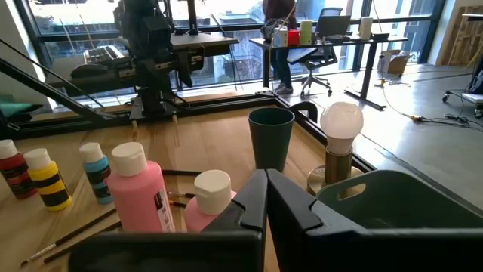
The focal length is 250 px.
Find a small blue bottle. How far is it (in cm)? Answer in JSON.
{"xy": [96, 167], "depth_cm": 36.4}
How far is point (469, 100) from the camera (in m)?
2.65
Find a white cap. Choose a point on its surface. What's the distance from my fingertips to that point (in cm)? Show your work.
Where the fingertips would meet: pixel (270, 177), depth ≈ 10.9 cm
White cap: pixel (212, 180), depth ≈ 17.7 cm
Forward = object depth - fingertip depth = 17.7 - 10.9 = 6.8 cm
Right of the fingertips ≈ -3.5 cm
Down from the fingertips ≈ 1.4 cm
Total distance = √(forward² + right² + down²) = √(6.8² + (-3.5)² + 1.4²) = 7.8 cm
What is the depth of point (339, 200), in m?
0.31
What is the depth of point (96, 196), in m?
0.39
